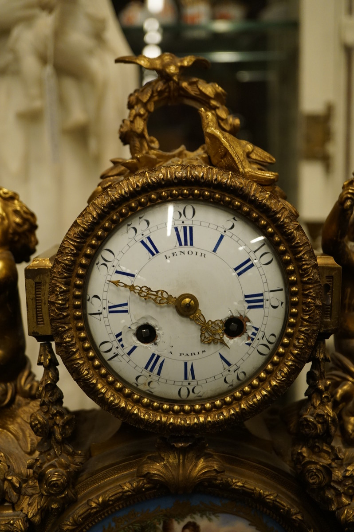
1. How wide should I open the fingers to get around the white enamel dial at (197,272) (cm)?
I'd put it at 10.1 cm.
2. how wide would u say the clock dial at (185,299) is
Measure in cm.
Probably around 13.2 cm.
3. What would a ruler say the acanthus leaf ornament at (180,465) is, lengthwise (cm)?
It's about 4.2 cm long.
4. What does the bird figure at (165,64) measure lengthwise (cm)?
Approximately 5.0 cm.
